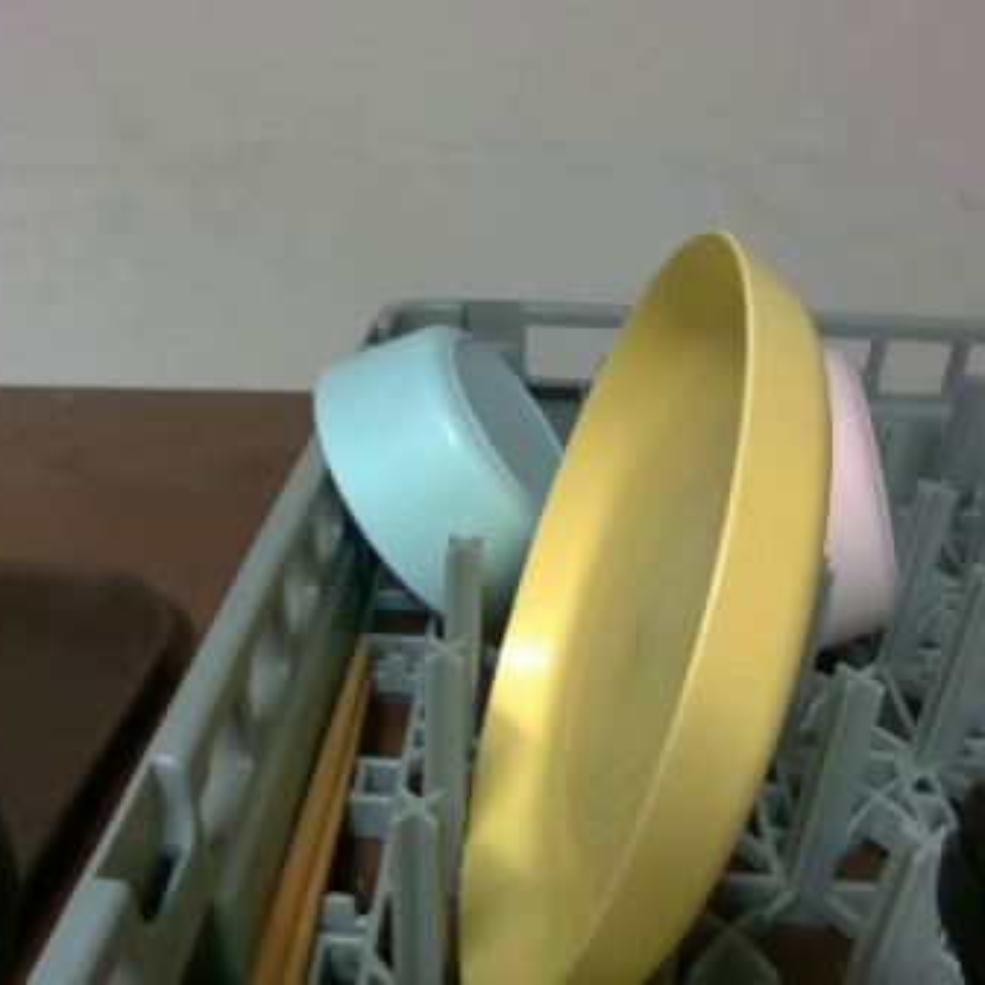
(1) How much more forward travel do the fingers need to be level with the grey rack at pixel (194, 807)? I need it in millimeters. Digits only.
Solution: 91
(2) Which side of the fingers is the grey rack at pixel (194, 807) on, and how far over? I need it in millimeters. Digits only. Count left as positive.
Solution: 59
